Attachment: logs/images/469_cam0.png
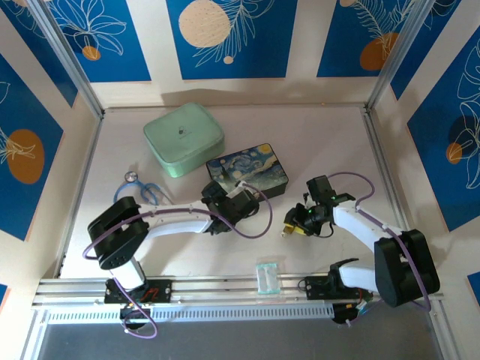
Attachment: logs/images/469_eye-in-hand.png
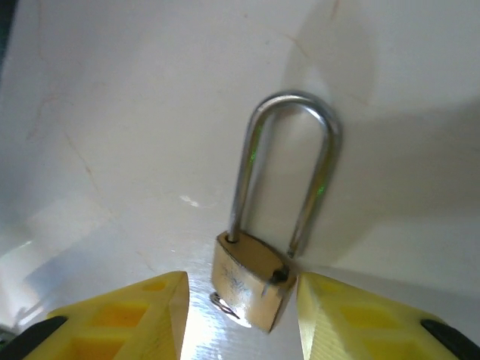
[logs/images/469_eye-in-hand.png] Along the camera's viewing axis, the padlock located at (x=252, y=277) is 89mm out.
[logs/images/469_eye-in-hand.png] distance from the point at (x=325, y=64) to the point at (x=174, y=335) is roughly 79mm
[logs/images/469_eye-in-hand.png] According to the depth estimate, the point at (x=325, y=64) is 70mm from the camera.
